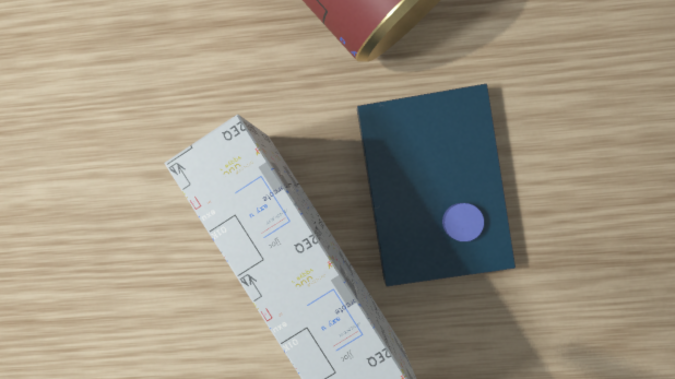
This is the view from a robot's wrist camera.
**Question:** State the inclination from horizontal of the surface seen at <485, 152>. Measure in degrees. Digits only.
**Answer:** 0

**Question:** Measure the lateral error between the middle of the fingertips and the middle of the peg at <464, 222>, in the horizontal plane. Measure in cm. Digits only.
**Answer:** 9.7

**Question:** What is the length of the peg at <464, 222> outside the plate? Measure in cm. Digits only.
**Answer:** 0.6

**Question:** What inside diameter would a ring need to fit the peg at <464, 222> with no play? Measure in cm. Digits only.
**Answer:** 2.1

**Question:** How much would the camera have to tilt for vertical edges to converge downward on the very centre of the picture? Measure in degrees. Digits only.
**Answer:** 1

